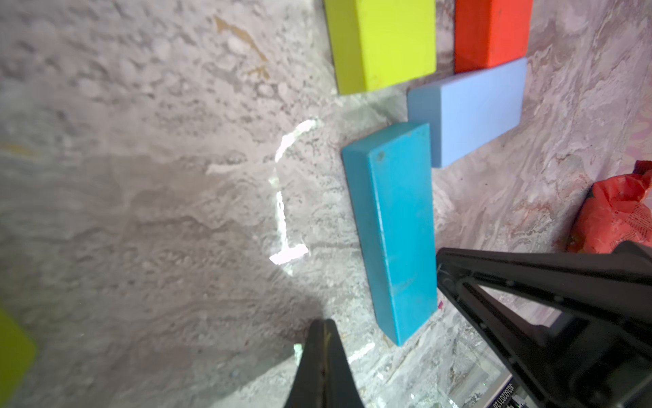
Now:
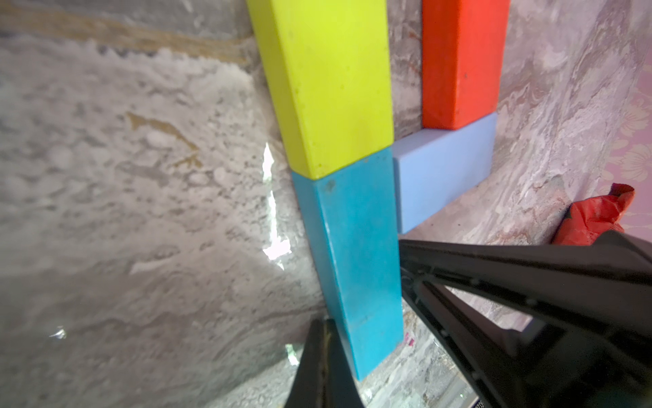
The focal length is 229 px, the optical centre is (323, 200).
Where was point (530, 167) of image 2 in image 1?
[553, 136]
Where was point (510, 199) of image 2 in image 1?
[534, 167]
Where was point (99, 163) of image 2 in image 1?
[190, 59]
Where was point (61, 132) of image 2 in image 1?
[164, 26]
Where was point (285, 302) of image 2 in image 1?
[330, 233]
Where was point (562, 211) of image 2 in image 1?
[584, 191]
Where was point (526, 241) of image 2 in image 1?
[549, 216]
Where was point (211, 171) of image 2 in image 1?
[276, 85]
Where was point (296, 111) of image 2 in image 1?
[359, 15]
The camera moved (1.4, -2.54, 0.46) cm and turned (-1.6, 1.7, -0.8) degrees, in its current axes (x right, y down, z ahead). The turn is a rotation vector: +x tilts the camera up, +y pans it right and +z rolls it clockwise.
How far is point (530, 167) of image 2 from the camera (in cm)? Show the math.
Match in image 1: (553, 136)
Lens distortion: small
Without the rotation = (553, 136) rotated by (1.6, -1.7, 0.8) degrees = (542, 134)
Shift in y = 134 - 167 = -33 px
Pixels from centre = 134 - 200 = -66 px
Depth = (focal length * move down - pixels from centre * move ahead) / shift = (229 * (-2.54) - (-66) * 0.46) / (-33) = (-581.66 - (-30.36)) / (-33) = -551.3 / (-33) = 16.7 cm
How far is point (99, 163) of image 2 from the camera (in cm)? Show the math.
Match in image 1: (190, 59)
Lens distortion: small, but non-square pixels can throw off triangulation
Estimated depth: about 4.7 cm
